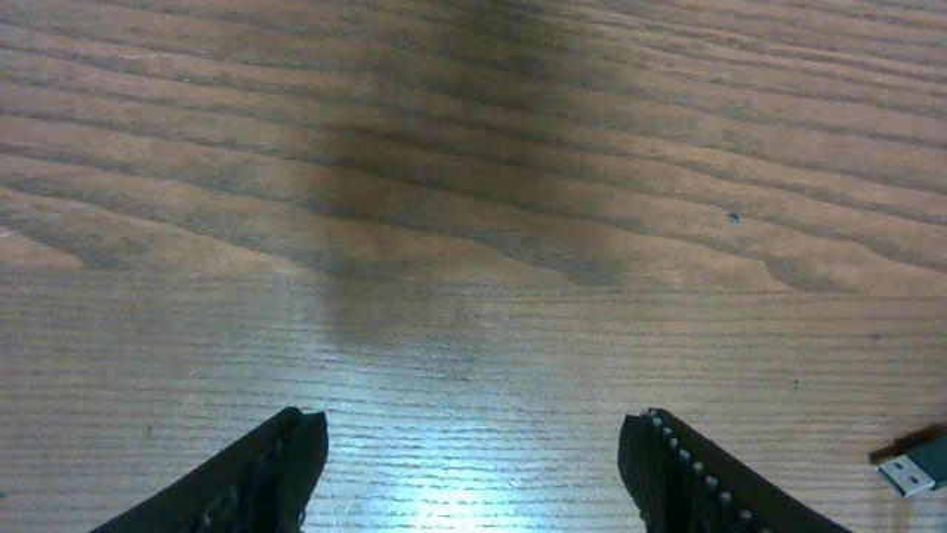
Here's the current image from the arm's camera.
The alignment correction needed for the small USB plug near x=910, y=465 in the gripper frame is 17.3cm right and 8.1cm down.
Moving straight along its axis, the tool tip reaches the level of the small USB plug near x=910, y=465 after 6.5cm.
